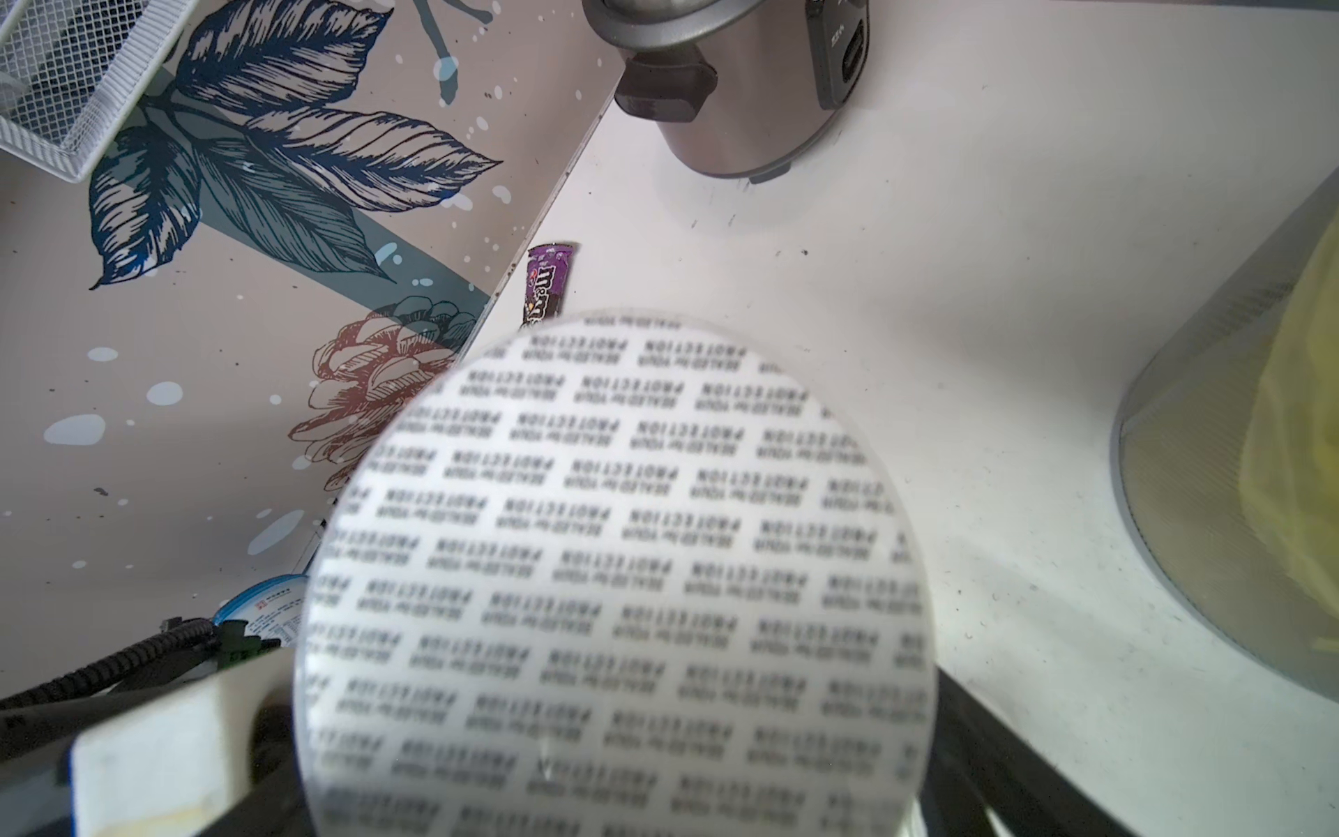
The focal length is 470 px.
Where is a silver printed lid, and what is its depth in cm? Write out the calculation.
Position in the image: (616, 635)
Edge pixels: (312, 574), (923, 574)
Size in pixels = 923 − 312 = 611 px
Real size ≈ 8.2 cm
Distance = focal length × real size ÷ size in pixels = 470 × 8.2 ÷ 611 = 6.3 cm
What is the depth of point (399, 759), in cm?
6.0
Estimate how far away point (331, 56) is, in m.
0.429
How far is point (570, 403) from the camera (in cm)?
6.9
